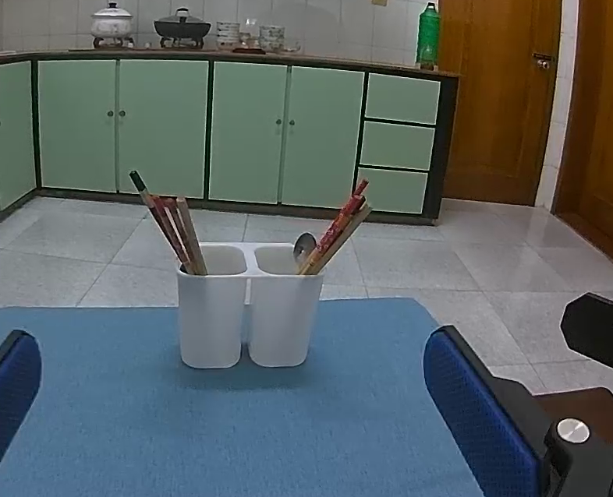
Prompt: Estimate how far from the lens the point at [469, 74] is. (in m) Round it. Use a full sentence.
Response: Looking through the camera, the point at [469, 74] is about 2.6 metres away.

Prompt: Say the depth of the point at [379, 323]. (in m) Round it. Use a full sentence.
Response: The depth of the point at [379, 323] is 0.6 metres.

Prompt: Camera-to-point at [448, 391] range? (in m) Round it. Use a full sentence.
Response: The range from the camera to the point at [448, 391] is 0.1 metres.

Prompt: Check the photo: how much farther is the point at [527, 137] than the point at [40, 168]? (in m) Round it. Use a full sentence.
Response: The point at [527, 137] sits deeper in the scene than the point at [40, 168], by 0.6 metres.

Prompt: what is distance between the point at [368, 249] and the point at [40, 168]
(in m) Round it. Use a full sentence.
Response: From the point at [368, 249] to the point at [40, 168] it is 1.7 metres.

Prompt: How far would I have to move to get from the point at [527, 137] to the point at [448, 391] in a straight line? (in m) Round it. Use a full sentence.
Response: The distance of the point at [527, 137] from the point at [448, 391] is about 3.1 metres.

